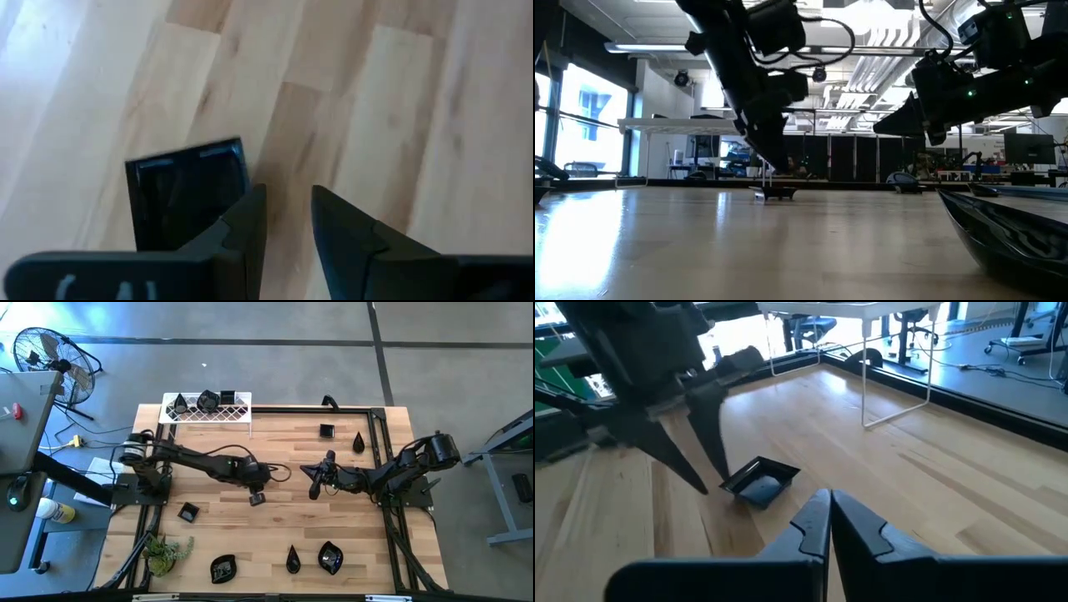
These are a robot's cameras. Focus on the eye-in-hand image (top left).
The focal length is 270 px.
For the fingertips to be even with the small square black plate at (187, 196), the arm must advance 31 millimeters.
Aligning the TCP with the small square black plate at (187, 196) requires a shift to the left.
